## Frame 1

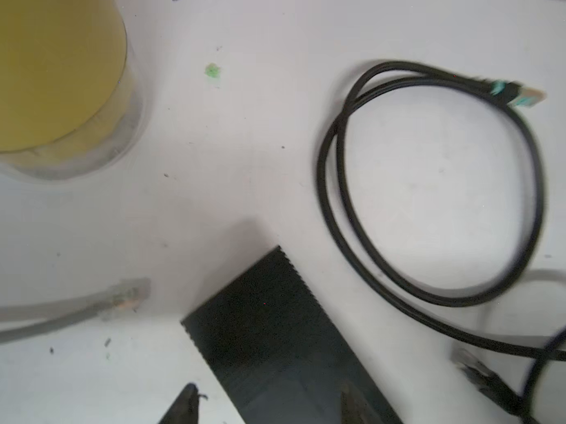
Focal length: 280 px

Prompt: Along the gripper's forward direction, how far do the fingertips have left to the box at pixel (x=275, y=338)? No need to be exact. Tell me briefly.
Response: 48 millimetres along the approach axis.

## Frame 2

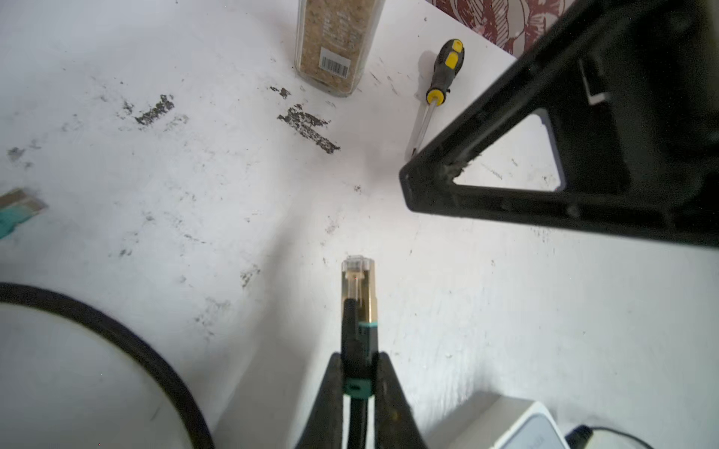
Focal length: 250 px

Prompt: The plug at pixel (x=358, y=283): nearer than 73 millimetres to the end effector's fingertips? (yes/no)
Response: yes

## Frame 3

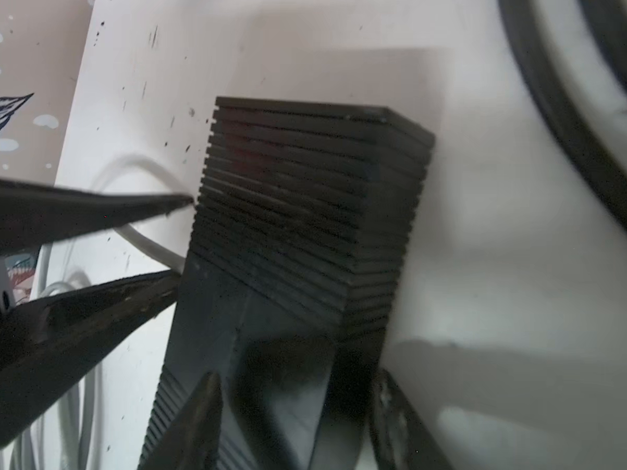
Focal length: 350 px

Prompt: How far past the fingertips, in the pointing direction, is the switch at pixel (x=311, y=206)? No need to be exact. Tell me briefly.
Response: Estimated 14 millimetres.

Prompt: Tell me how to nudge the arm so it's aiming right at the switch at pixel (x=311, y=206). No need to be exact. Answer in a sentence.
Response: Jog 5 millimetres right and 45 millimetres up.

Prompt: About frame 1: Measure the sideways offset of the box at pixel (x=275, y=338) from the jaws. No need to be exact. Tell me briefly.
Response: 6 millimetres right, more or less.

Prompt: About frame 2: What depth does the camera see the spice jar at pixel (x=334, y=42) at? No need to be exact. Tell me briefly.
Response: Roughly 171 millimetres.

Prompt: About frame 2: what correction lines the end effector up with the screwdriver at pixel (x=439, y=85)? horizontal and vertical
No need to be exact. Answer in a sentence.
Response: Go 76 millimetres right and 87 millimetres up.

